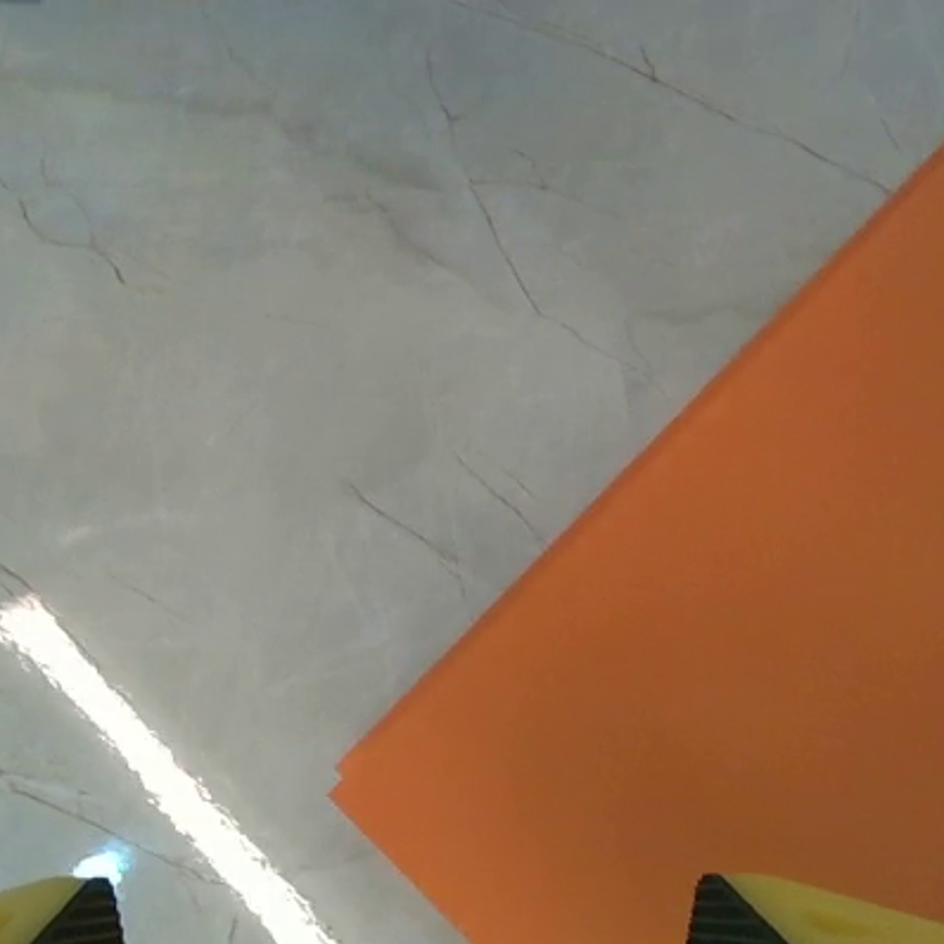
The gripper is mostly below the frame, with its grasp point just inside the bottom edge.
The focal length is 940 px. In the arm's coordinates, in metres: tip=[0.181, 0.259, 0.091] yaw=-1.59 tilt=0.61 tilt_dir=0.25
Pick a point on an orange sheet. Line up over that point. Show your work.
Orange sheet: at (840, 646)
Where the gripper would land: (483, 816)
Offset right in the picture ~ 0.063 m
Offset up in the picture ~ 0.030 m
Picture right, in the arm's axes = (cos(yaw), sin(yaw)) = (cos(-1.59), sin(-1.59)) = (-0.019, -1.000)
Picture up, in the arm's axes = (-sin(yaw), cos(yaw)) = (1.000, -0.019)
Move = offset right * picture right + offset up * picture up = 0.063 * (-0.019, -1.000) + 0.030 * (1.000, -0.019) = (0.029, -0.064) m
Target = tip + move = (0.181, 0.259) + (0.029, -0.064) = (0.210, 0.195) m
Distance to move = sqrt(0.029**2 + (-0.064)**2) = 0.070 m
Already lined up (within 0.02 m)? 0.070 >= 0.02, so no
